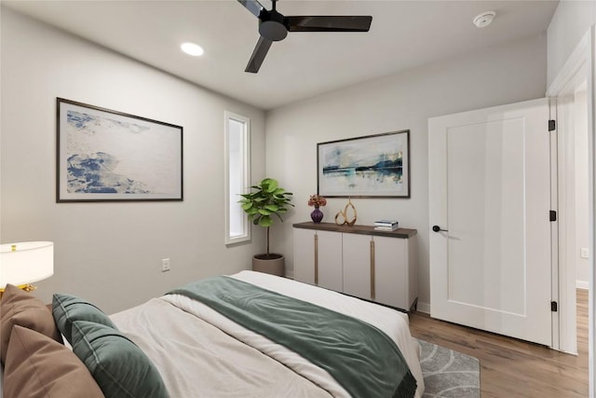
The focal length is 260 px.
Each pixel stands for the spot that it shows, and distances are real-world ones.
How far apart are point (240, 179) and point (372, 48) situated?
2.43 metres

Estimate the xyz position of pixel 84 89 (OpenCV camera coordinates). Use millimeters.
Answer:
(-1889, -971, 2318)

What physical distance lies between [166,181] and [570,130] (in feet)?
12.3

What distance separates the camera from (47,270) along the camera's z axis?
5.41 ft

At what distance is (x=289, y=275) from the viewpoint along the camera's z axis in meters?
4.04

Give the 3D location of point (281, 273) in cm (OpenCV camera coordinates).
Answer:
(-24, 112, 393)

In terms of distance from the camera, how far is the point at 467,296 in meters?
2.49

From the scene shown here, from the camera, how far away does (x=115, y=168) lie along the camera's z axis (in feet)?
8.30

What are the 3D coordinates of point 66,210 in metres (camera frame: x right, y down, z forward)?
(-1.97, 0.10, 2.23)

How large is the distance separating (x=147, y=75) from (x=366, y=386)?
325 cm

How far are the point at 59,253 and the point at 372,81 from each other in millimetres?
3623

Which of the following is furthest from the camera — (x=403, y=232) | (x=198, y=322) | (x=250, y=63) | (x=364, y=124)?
(x=364, y=124)

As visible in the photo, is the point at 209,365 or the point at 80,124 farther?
the point at 80,124

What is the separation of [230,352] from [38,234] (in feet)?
6.56

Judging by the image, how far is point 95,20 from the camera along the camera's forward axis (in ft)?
6.84

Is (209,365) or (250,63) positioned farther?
(250,63)

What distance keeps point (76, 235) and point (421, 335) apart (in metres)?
3.18

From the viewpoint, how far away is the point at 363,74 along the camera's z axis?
3.04 meters

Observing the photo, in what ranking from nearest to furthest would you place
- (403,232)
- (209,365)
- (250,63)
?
(209,365)
(250,63)
(403,232)

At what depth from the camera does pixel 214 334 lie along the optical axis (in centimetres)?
132

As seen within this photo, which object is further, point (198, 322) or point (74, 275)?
point (74, 275)

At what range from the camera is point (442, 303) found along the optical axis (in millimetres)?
2604

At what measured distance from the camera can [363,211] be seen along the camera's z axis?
3330 mm
